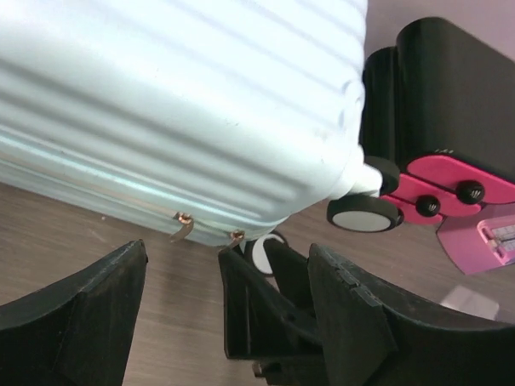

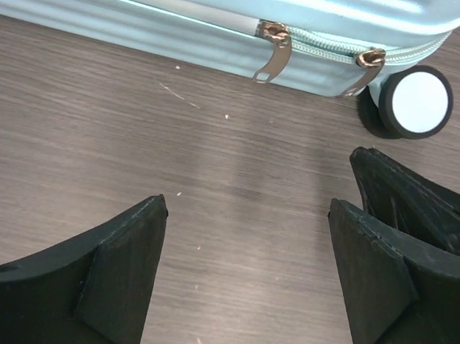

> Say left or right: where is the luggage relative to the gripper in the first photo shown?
left
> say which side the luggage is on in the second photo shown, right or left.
right
